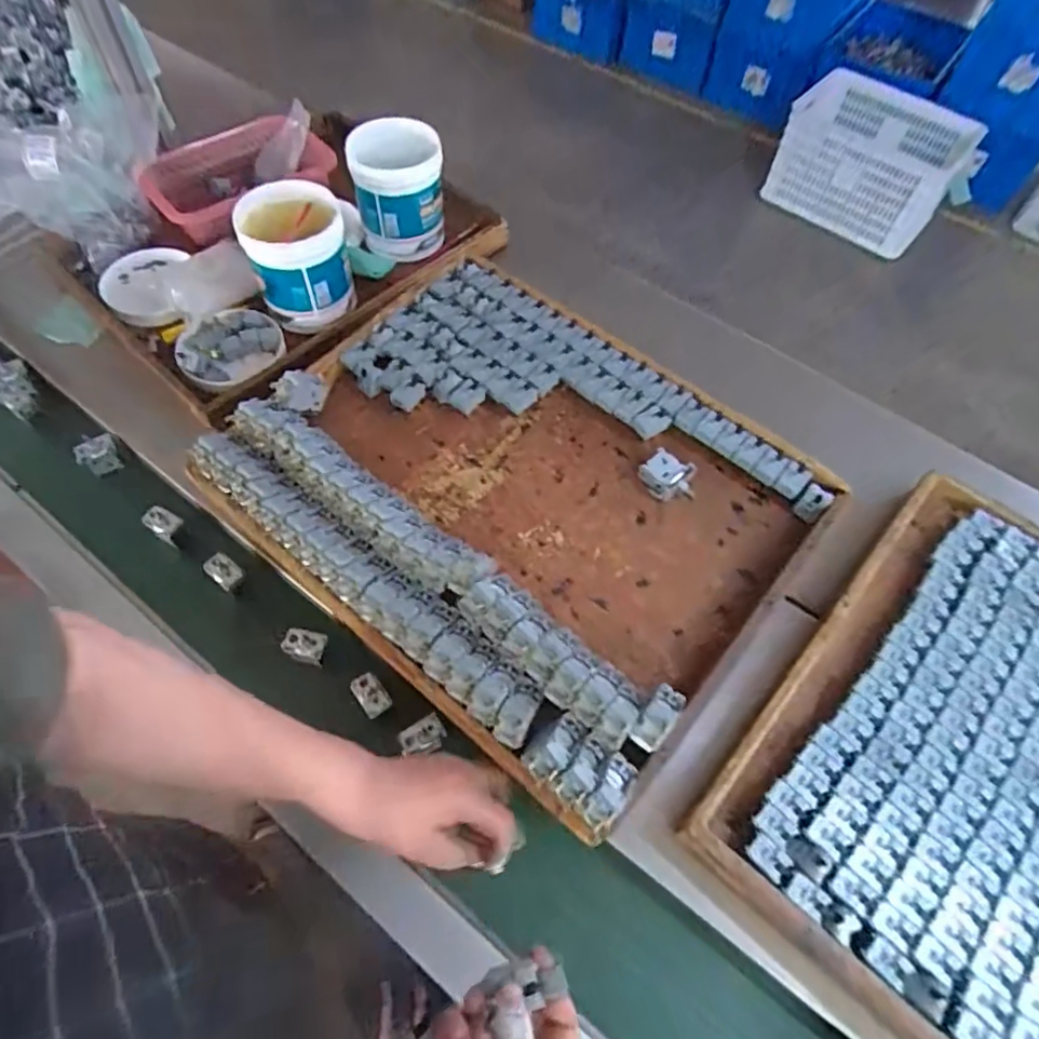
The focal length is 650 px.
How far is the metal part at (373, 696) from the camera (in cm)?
61.6
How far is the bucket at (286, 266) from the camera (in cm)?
79.9
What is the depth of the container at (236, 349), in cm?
84.0
